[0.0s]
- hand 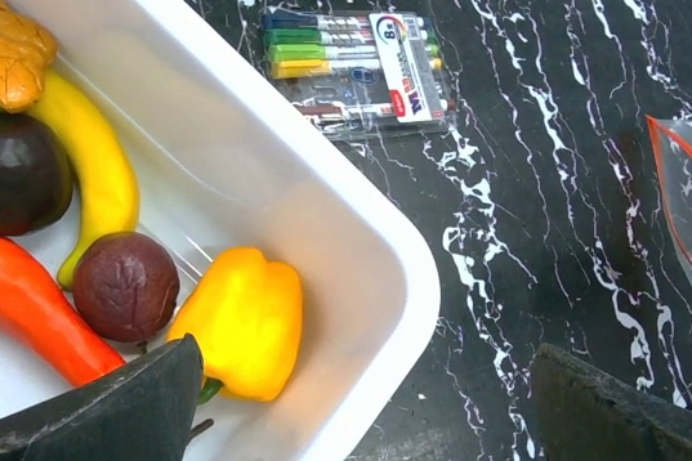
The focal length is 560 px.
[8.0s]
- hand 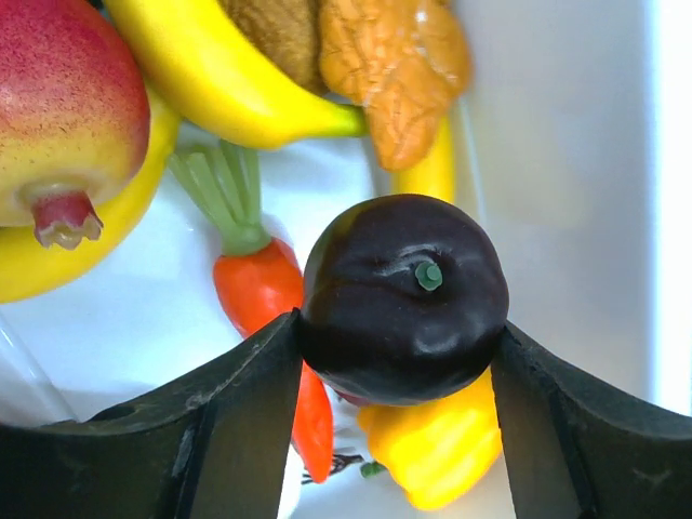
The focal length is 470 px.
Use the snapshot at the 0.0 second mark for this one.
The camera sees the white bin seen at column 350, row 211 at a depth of 252 mm.
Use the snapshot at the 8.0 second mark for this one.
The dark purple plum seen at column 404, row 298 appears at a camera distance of 118 mm.
